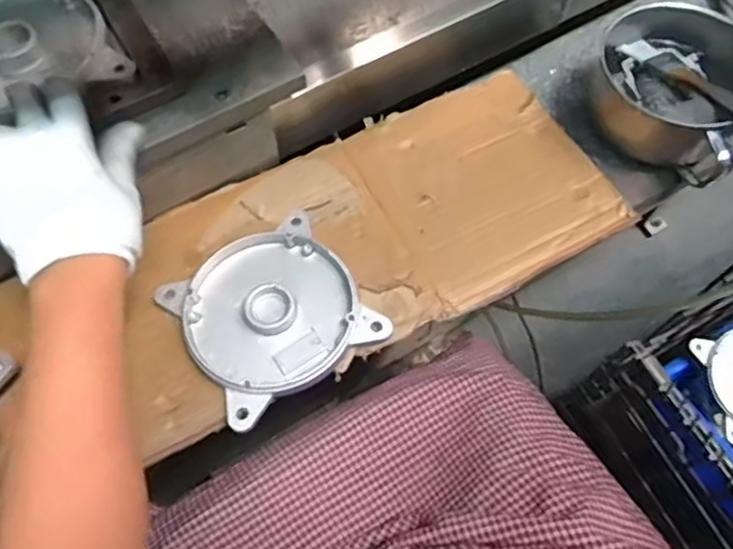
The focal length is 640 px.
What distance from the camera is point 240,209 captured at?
59.4 cm

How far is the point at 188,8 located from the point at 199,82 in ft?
0.271

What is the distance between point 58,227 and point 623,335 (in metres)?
1.124

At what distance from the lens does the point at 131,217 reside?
44.2cm

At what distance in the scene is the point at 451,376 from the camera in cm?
72.4

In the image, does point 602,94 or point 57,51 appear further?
point 602,94

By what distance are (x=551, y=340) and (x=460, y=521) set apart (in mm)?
830

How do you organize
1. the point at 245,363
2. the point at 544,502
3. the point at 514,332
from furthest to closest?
the point at 514,332 > the point at 544,502 > the point at 245,363

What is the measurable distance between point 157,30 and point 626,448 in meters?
0.872

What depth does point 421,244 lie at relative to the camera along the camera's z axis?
1.881 ft

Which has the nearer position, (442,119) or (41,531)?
(41,531)

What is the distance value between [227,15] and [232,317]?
26.8 cm

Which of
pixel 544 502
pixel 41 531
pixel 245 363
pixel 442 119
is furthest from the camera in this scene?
pixel 442 119

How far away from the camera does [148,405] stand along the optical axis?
1.677 ft

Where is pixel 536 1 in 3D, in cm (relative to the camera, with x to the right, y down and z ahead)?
(18.6, -29.9, 70.0)

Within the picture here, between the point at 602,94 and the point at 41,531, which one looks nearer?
the point at 41,531

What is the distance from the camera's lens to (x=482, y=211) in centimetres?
59.9

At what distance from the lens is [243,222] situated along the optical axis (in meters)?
0.583

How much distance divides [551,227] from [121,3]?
1.395 ft

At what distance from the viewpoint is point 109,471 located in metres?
0.355

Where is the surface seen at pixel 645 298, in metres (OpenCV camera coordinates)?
(0.673, 0.059, 1.537)

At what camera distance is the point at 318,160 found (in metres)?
0.625

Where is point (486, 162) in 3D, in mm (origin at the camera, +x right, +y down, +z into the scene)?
(117, -108, 620)
